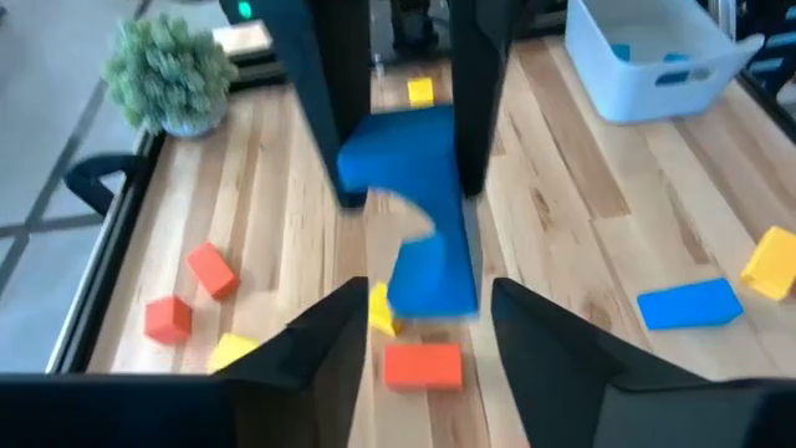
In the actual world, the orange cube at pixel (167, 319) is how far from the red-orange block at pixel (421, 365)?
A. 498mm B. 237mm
B.
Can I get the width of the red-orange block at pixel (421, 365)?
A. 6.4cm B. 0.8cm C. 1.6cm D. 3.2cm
D.
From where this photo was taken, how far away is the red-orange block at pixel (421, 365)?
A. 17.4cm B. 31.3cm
B.
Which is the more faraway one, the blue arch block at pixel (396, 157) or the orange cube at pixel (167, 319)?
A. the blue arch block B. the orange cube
B.
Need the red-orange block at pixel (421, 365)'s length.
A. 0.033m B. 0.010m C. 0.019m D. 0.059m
D.
